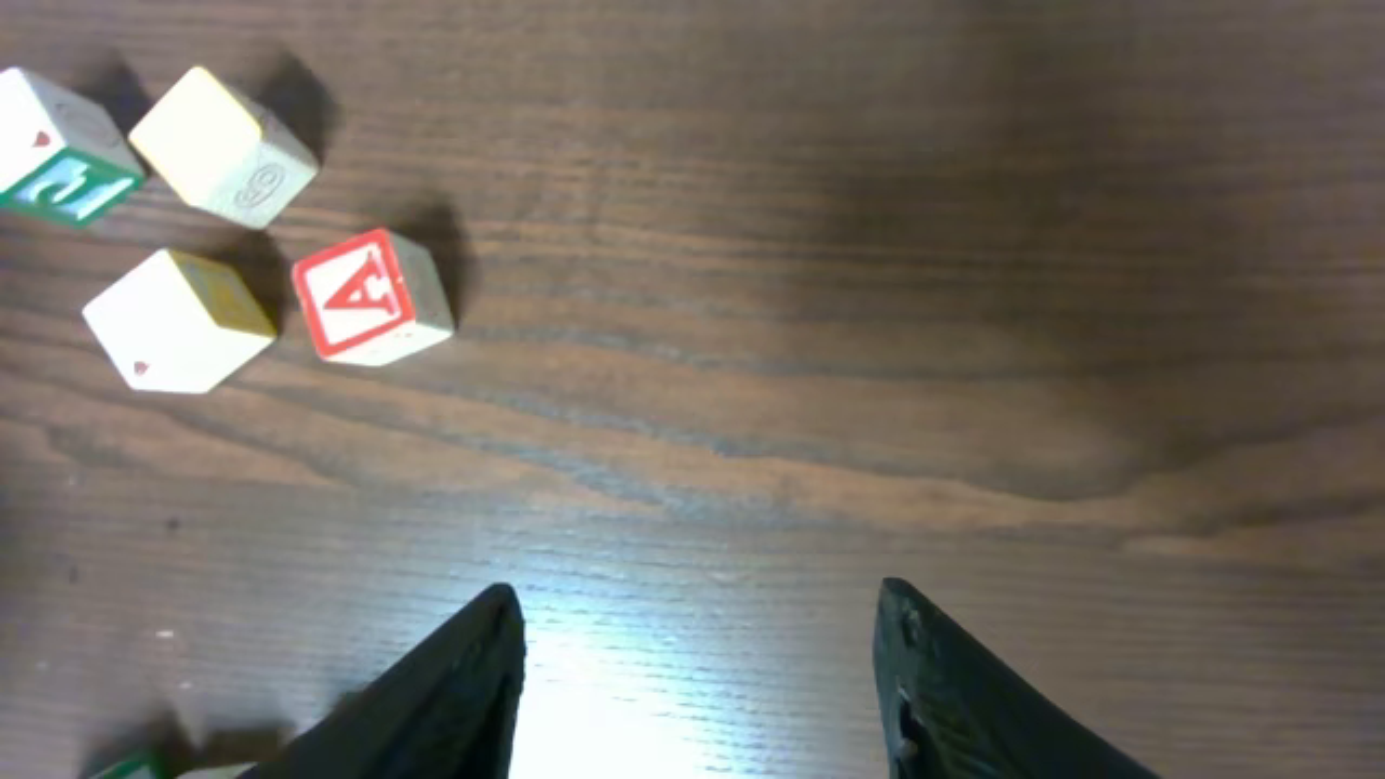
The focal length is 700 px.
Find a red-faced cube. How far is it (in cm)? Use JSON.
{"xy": [368, 284], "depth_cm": 19.7}
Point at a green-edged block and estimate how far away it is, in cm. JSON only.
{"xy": [78, 185], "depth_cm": 21.9}
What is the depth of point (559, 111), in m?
0.226
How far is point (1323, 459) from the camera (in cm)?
20.5
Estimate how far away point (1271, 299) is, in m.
0.208
